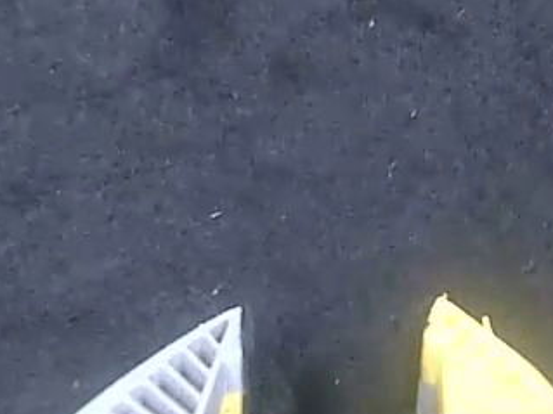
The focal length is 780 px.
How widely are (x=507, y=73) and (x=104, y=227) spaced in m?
0.089

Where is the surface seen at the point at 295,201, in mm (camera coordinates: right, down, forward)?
(4, -1, 156)

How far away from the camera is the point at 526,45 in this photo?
0.547ft

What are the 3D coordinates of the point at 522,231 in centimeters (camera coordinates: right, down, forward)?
(5.3, 0.5, 16.5)

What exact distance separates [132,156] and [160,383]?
0.052 meters

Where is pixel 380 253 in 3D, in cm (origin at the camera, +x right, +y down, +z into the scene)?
(2.1, 1.0, 15.9)

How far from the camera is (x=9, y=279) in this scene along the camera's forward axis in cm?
14.5

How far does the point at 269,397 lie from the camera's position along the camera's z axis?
0.153 metres

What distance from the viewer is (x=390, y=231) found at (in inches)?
6.27

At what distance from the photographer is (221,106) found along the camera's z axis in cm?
15.4

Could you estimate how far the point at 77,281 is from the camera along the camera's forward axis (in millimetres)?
147

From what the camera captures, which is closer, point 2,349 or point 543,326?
point 2,349

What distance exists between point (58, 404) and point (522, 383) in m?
0.084

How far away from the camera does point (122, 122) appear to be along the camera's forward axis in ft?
0.493

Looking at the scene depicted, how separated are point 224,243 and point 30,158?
0.125 ft

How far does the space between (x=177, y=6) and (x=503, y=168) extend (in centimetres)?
7.4

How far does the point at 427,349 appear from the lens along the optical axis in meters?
0.121

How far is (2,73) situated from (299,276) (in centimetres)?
6.5

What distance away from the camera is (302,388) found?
0.154 metres
